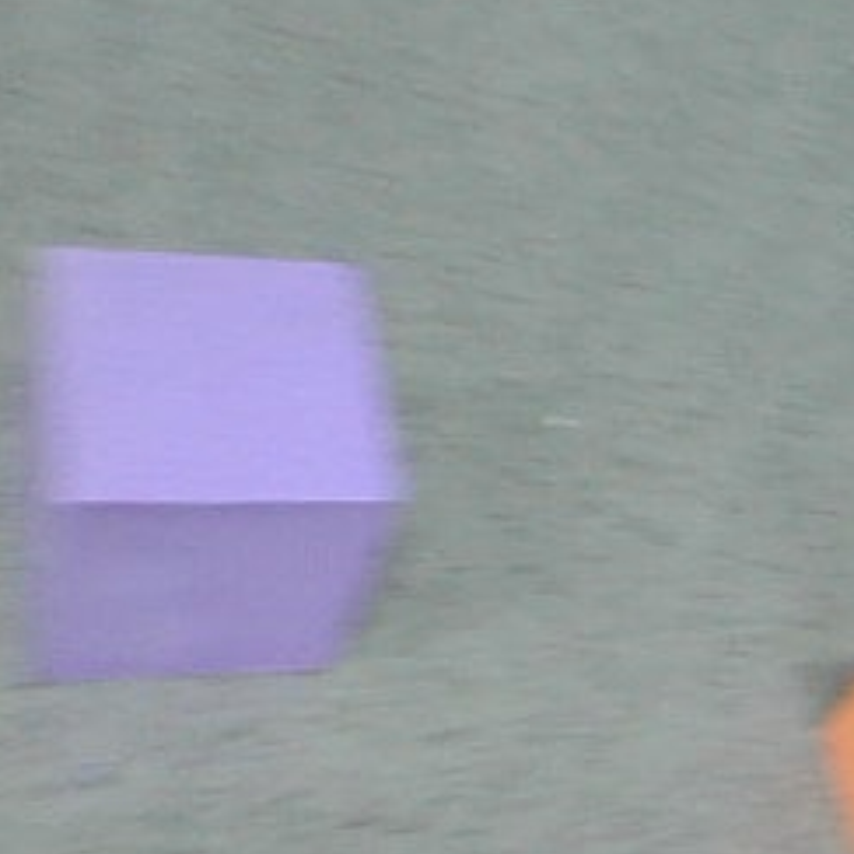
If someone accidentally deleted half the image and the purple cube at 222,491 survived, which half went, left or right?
right

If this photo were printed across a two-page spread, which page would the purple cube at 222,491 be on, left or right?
left

